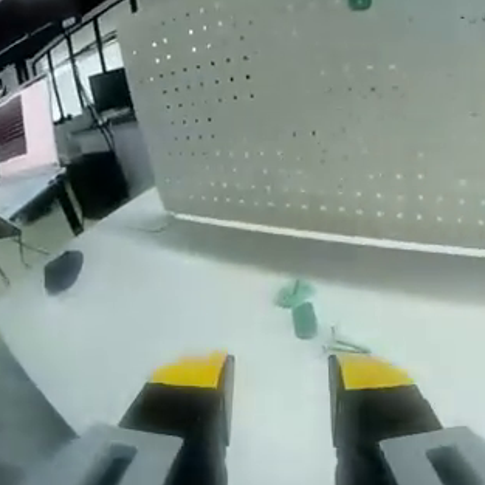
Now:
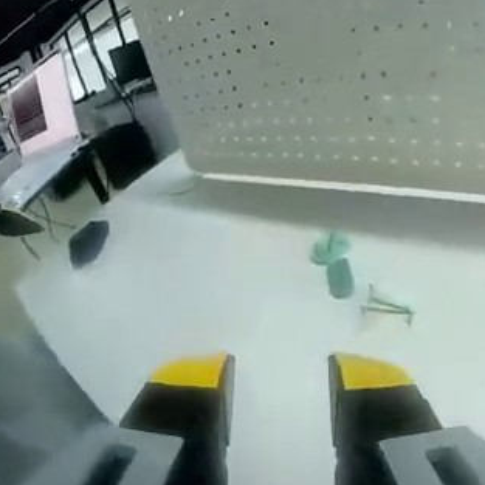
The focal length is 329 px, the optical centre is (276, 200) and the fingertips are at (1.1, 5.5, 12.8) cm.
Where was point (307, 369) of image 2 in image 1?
[277, 401]
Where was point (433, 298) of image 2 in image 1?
[393, 339]
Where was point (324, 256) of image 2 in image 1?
[290, 299]
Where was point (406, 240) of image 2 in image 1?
[368, 288]
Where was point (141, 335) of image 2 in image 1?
[116, 363]
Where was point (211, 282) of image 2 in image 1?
[183, 318]
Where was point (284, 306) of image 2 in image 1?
[252, 343]
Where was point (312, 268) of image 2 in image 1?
[278, 311]
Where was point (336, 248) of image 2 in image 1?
[301, 293]
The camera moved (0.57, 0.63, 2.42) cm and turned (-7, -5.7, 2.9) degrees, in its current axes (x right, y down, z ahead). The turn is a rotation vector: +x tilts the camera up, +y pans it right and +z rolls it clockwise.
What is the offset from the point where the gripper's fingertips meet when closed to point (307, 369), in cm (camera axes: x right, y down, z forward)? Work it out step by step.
Match in image 1: (277, 401)
Lens distortion: too large to triangulate
Depth ≈ 23.5 cm
Right of the camera ≈ 2.5 cm
Down from the camera ≈ 13.4 cm
From the fingertips = (right, down, depth) - fingertips = (2.5, 13.4, 23.5) - (1.1, 5.5, 12.8) = (1.4, 7.9, 10.7) cm
Is that point where the fingertips would close? no
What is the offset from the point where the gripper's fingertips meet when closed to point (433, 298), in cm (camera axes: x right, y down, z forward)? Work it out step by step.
Match in image 1: (393, 339)
Lens distortion: too large to triangulate
Depth ≈ 25.8 cm
Right of the camera ≈ 13.8 cm
Down from the camera ≈ 8.6 cm
From the fingertips = (right, down, depth) - fingertips = (13.8, 8.6, 25.8) - (1.1, 5.5, 12.8) = (12.7, 3.1, 13.0) cm
Is that point where the fingertips would close? no
